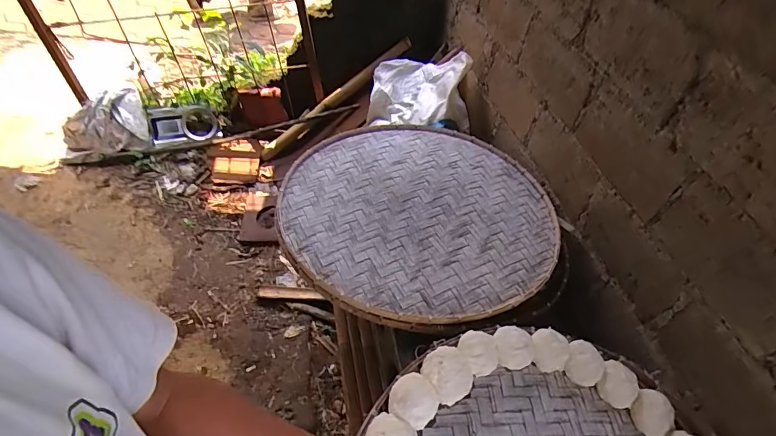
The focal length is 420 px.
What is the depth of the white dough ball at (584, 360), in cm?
86.2
